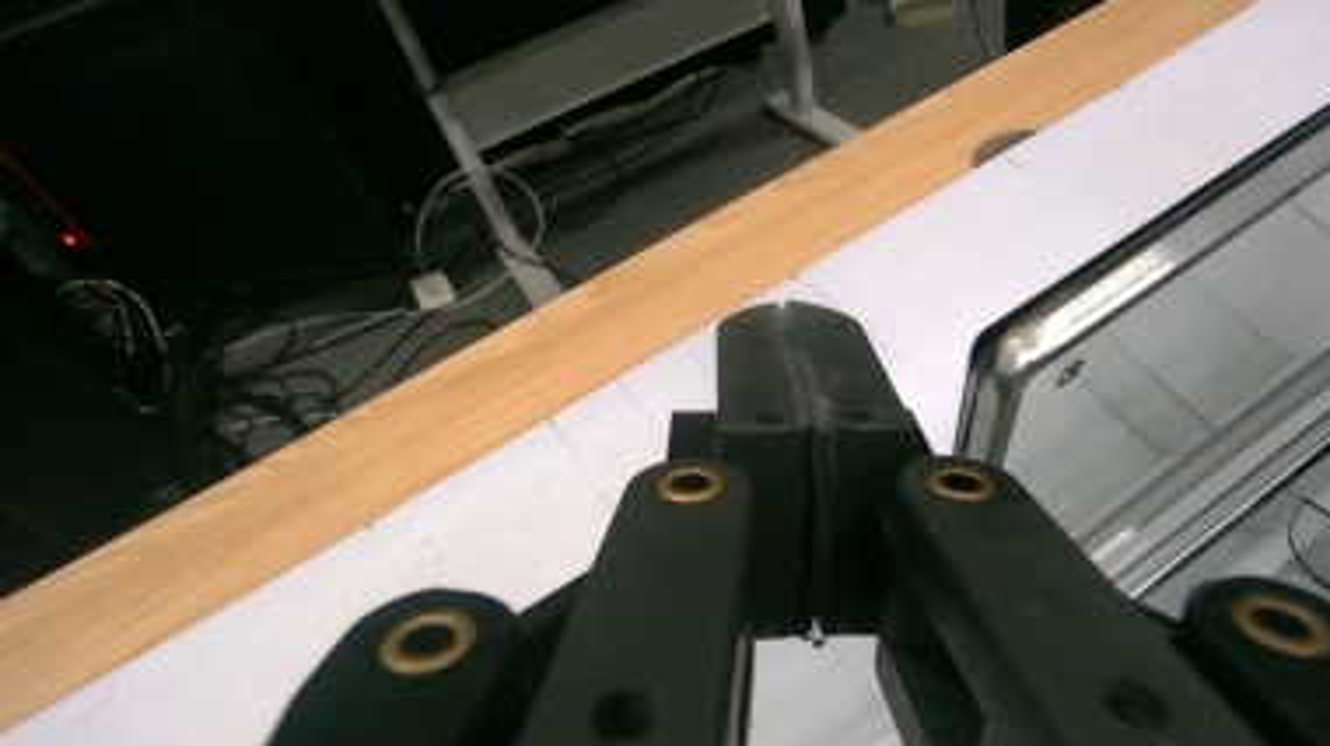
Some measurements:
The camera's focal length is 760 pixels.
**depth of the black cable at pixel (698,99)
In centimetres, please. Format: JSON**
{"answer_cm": 193.1}

